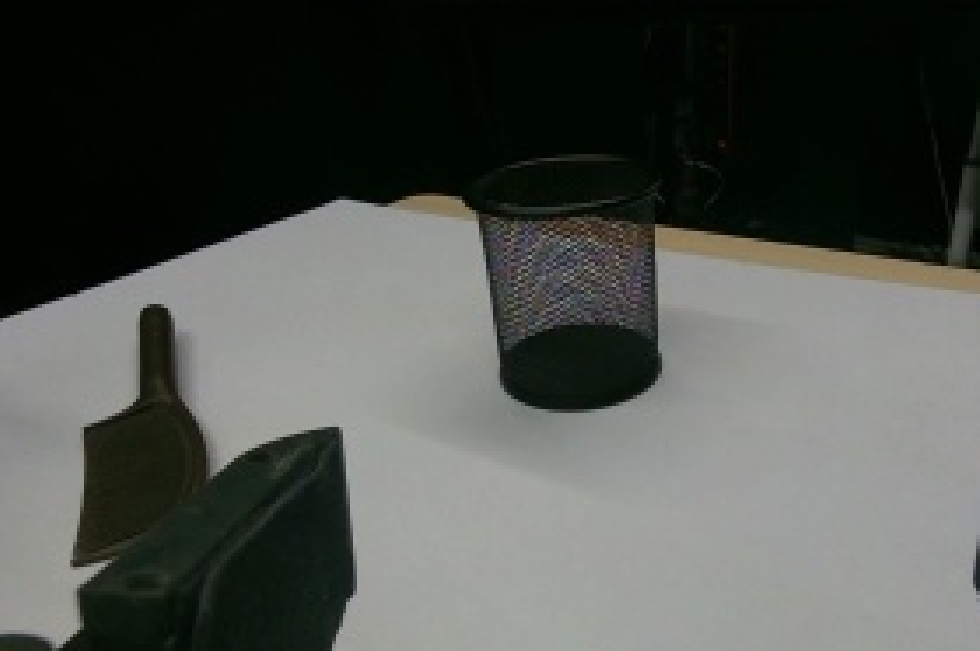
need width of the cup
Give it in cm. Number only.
7.7
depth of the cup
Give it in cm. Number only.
32.8
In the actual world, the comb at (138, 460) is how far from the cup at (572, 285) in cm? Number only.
21.1
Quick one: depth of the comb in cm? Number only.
34.2
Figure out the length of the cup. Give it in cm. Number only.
12.6
